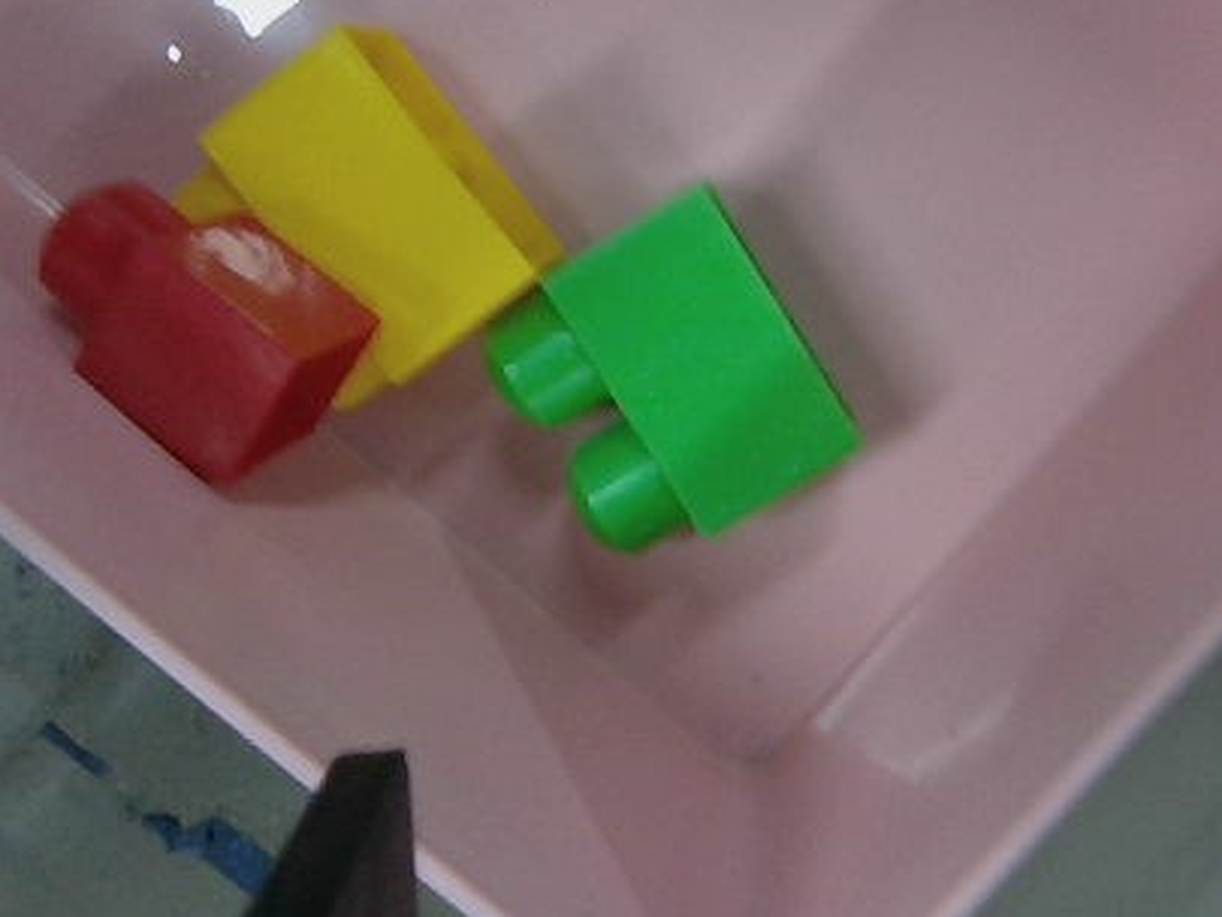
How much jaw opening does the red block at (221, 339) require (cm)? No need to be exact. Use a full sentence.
Edge to edge, the red block at (221, 339) spans 4 cm.

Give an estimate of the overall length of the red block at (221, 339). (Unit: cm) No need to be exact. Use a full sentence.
The physical length of the red block at (221, 339) comes to roughly 6 cm.

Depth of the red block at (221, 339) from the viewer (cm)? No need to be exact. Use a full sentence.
The distance between the lens and the red block at (221, 339) is 26 cm.

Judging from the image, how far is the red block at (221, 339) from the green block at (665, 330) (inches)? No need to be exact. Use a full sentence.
The segment joining the red block at (221, 339) and the green block at (665, 330) has a length of 3 in.

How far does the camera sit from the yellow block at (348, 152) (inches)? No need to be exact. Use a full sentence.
Along the camera's viewing axis, the yellow block at (348, 152) is 11 in out.

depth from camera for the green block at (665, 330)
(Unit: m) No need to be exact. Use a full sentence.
The green block at (665, 330) has a depth from the camera of 0.28 m.

